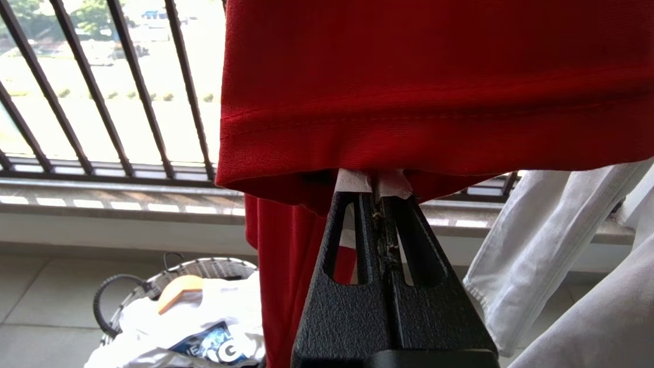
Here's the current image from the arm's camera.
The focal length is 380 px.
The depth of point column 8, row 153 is 130 cm.
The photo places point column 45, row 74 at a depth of 107 cm.
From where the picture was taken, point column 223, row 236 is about 127 cm away.
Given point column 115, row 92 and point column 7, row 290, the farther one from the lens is point column 7, row 290.
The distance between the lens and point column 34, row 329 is 125 cm.
